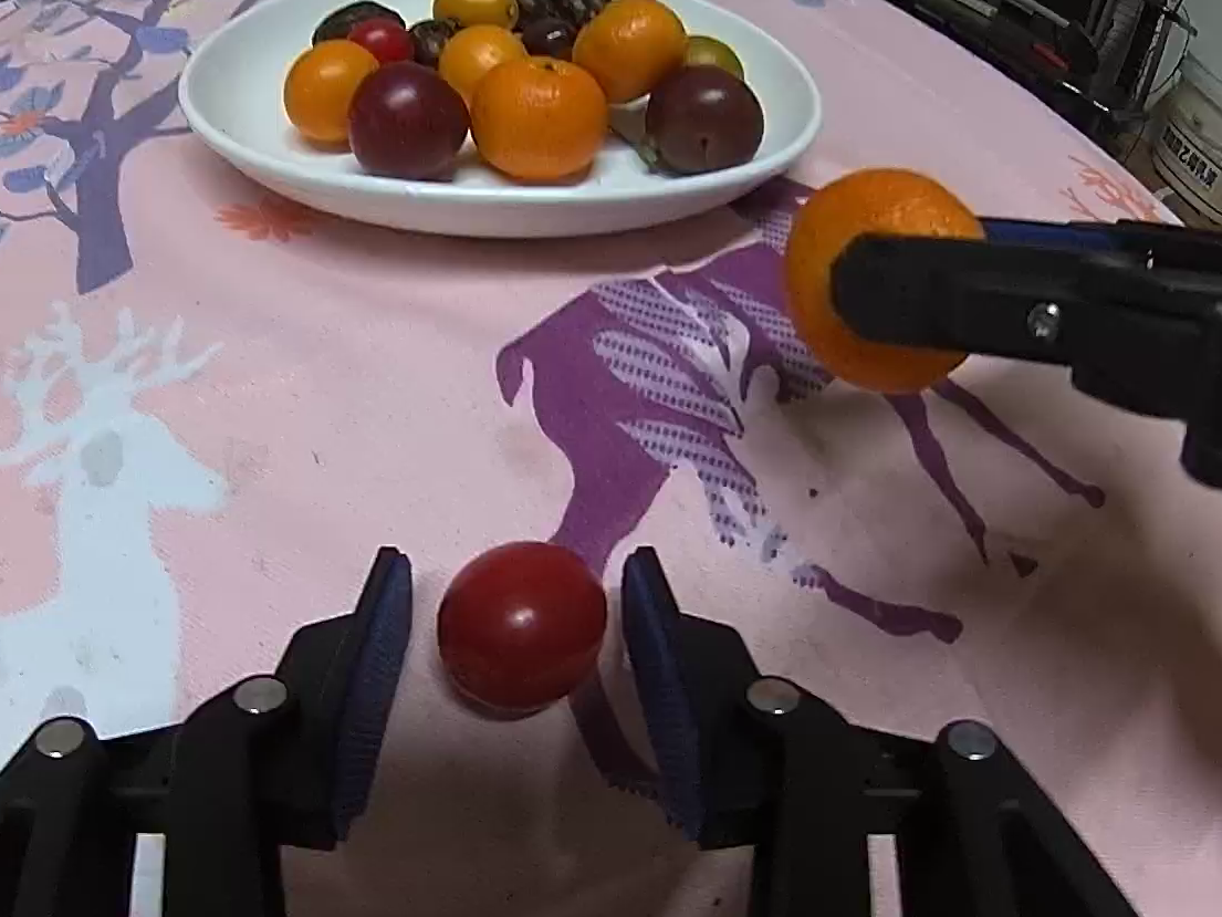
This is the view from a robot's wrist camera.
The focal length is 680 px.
Input: Compared with 4 centimetres, is the red tomato near [525, 613] narrower? Return a boolean.
Output: True
Input: Versus the white plate near [231, 89], is the red tomato near [525, 613] closer or farther in camera depth?
Output: Closer.
Input: In the picture, does the path from the orange near [538, 114] to the red tomato near [525, 613] go down or up?
Output: Down.
Input: Given the white plate near [231, 89], is the orange near [538, 114] left or right of it in the image?
Output: Right.
Input: Which way along the image's horizontal axis does the red tomato near [525, 613] need to go to meet the white plate near [231, 89]? Reply with left or right.
Output: Left.
Input: The red tomato near [525, 613] is the target. Does the orange near [538, 114] need to go farther from the camera or closer to it to reach it? Answer with one word.
Output: Closer.
